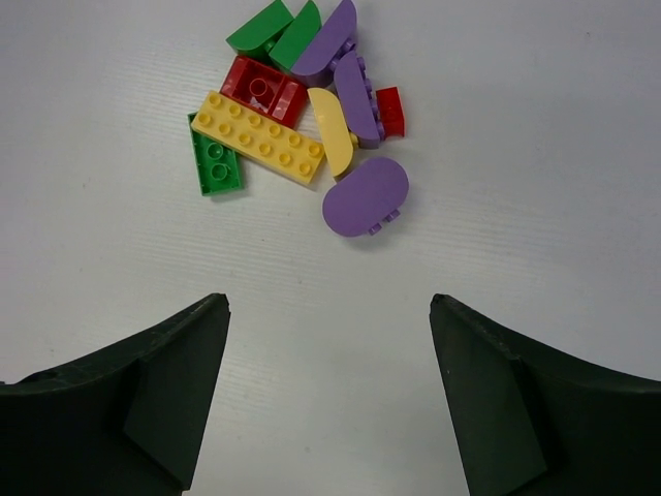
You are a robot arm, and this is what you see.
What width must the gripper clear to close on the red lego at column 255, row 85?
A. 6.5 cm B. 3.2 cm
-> B. 3.2 cm
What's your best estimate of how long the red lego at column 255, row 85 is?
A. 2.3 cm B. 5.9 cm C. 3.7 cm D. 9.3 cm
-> B. 5.9 cm
